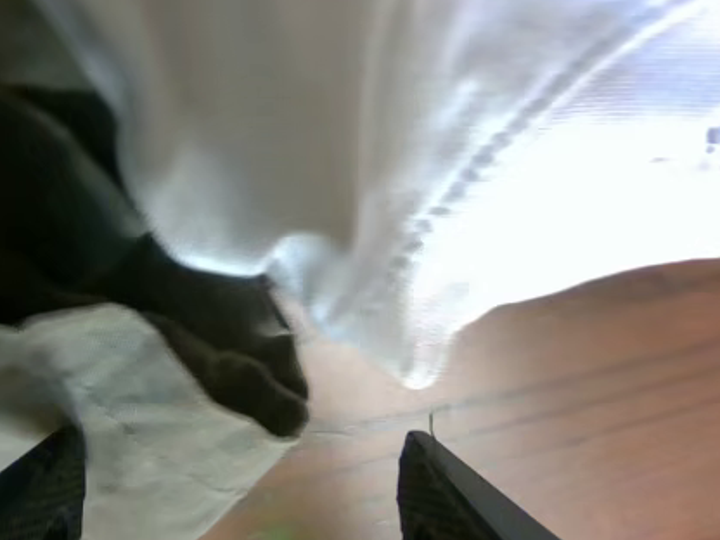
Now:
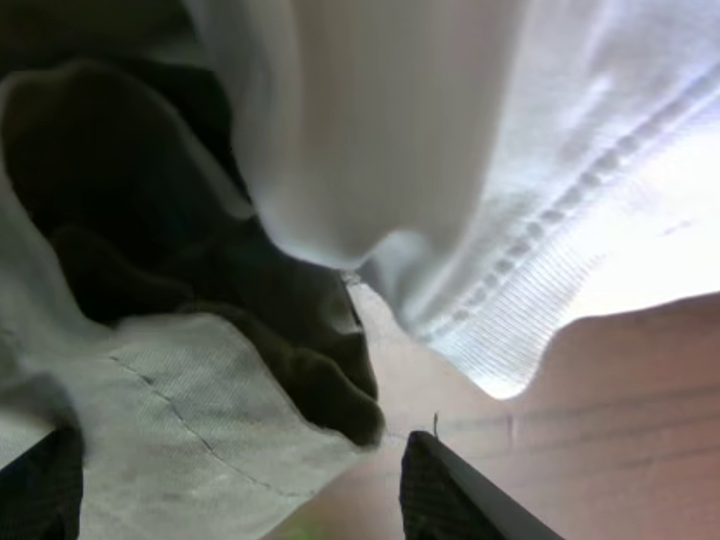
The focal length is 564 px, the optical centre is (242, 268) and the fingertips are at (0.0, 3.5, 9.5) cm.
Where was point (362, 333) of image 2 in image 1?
[290, 335]
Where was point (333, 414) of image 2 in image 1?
[260, 411]
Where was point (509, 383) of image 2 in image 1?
[422, 374]
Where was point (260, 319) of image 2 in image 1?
[183, 325]
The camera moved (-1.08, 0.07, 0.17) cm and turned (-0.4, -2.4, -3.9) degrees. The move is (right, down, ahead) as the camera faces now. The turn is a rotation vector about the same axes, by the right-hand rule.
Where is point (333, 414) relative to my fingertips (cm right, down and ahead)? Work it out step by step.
Same point in image 1: (260, 411)
Lens distortion: small
With the camera's turn undone = (260, 411) rotated by (0.4, 2.4, 3.9) degrees = (274, 409)
Parallax in x = 274 - 333 = -59 px
Pixels from centre = 274 - 242 = 32 px
Depth = (focal length × move right - pixels from centre × move ahead) / parallax = (564 × (-1.08) - 32 × 0.17) / (-59) = (-609.12 - 5.44) / (-59) = -614.56 / (-59) = 10.4 cm
Right of the camera = (x - centre x) × depth / focal length = (333 - 242) × 10.4 / 564 = 1.7 cm
Down from the camera = (y - centre y) × depth / focal length = (414 - 268) × 10.4 / 564 = 2.7 cm
Offset = (right, down, depth) - fingertips = (1.7, 2.7, 10.4) - (0.0, 3.5, 9.5) = (1.7, -0.8, 0.9) cm
Is that point where the fingertips would close? maybe
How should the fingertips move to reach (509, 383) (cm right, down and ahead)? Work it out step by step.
Same point in image 1: (422, 374)
Lens distortion: small
With the camera's turn undone = (422, 374) rotated by (0.4, 2.4, 3.9) degrees = (440, 384)
Parallax in x = 440 - 509 = -69 px
Pixels from centre = 440 - 242 = 198 px
Depth = (focal length × move right - pixels from centre × move ahead) / parallax = (564 × (-1.08) - 198 × 0.17) / (-69) = (-609.12 - 33.66) / (-69) = -642.78 / (-69) = 9.3 cm
Right of the camera = (x - centre x) × depth / focal length = (509 - 242) × 9.3 / 564 = 4.4 cm
Down from the camera = (y - centre y) × depth / focal length = (383 - 268) × 9.3 / 564 = 1.9 cm
Offset = (right, down, depth) - fingertips = (4.4, 1.9, 9.3) - (0.0, 3.5, 9.5) = (4.4, -1.6, -0.2) cm
Is that point where the fingertips would close? maybe
